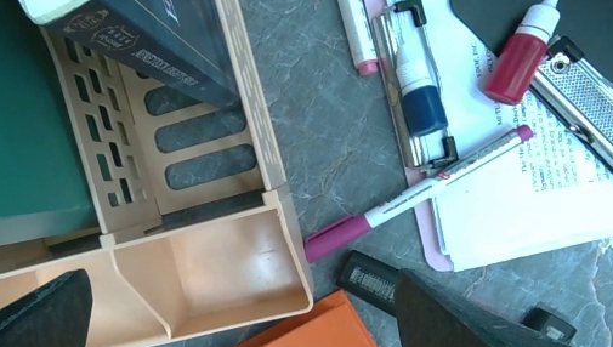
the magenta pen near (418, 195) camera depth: 30.5 centimeters.
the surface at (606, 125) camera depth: 31.1 centimeters.
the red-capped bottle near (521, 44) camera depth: 29.6 centimeters.
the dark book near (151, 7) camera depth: 14.9 centimeters.
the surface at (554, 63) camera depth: 31.1 centimeters.
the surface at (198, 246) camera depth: 32.1 centimeters.
